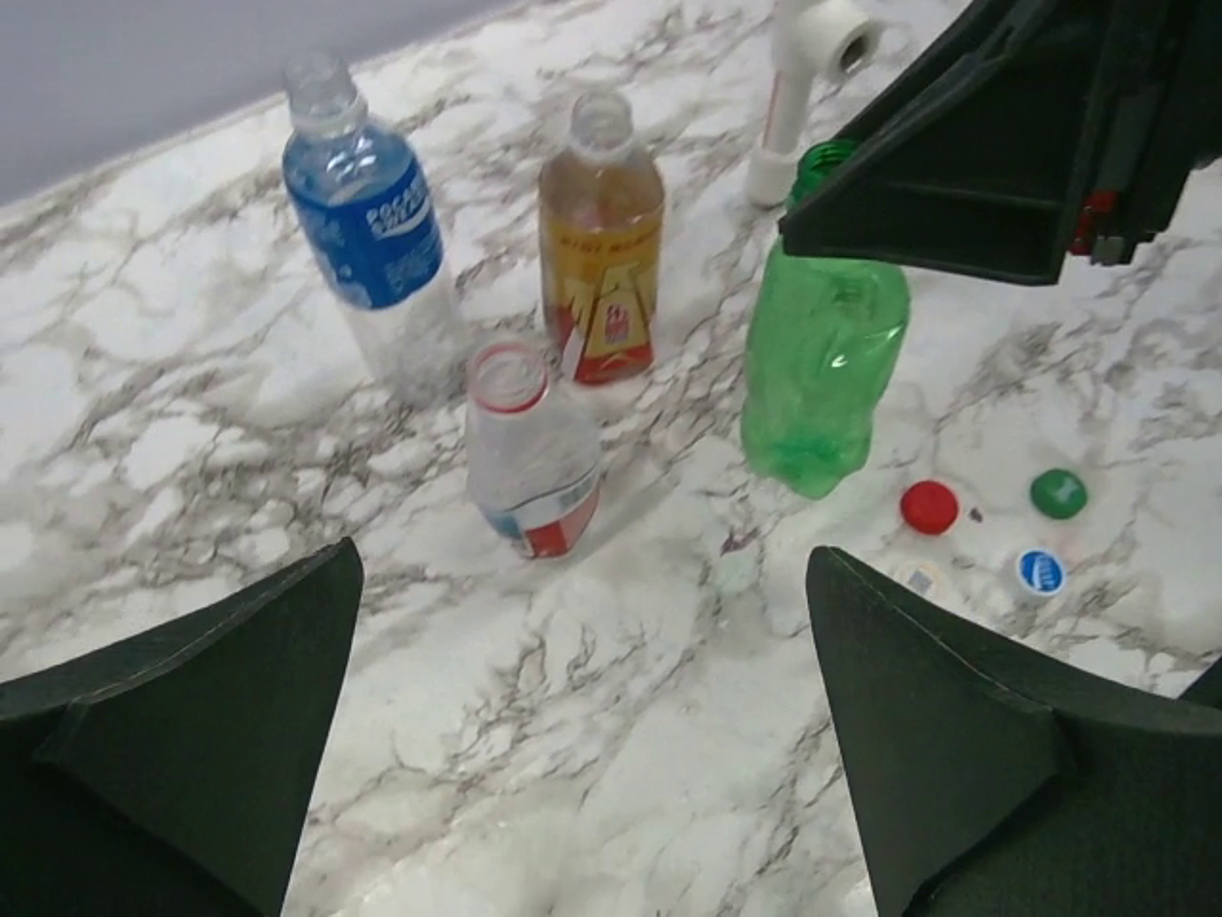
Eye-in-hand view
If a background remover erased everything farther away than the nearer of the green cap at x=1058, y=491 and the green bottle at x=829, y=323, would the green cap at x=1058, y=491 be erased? yes
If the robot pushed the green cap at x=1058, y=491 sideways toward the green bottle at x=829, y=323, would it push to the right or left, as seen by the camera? left
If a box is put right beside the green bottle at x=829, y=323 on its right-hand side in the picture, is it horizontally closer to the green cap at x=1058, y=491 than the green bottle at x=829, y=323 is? yes
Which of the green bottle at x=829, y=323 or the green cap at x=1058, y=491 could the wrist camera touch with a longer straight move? the green cap
